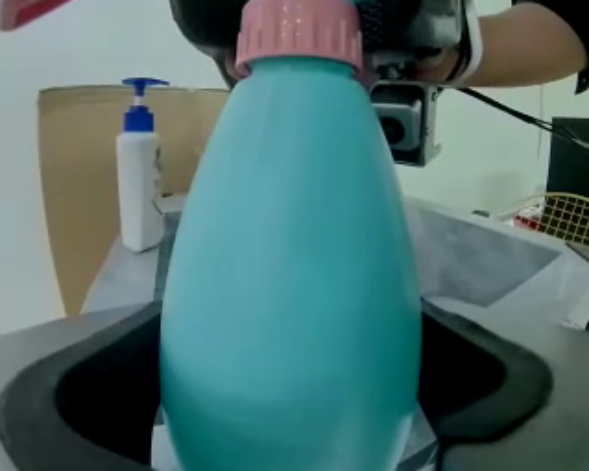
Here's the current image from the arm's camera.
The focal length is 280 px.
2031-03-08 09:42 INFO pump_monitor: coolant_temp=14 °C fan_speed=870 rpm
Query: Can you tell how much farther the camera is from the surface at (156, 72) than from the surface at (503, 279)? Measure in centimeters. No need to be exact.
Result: 10
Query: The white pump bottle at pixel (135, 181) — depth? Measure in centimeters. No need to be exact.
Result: 24
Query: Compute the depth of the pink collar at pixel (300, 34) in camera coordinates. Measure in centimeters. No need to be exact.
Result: 6
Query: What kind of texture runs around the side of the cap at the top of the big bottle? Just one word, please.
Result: Ridged
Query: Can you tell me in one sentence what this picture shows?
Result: A large teal bottle stands close to the camera between dark gripper jaws, with a white pump bottle on a grey surface behind it and part of a person's arm at the upper right.
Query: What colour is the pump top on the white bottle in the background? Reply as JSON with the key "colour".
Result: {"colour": "blue"}
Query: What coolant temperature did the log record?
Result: The log recorded a coolant temperature of 14 °C.
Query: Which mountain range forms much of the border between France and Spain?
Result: The Pyrenees
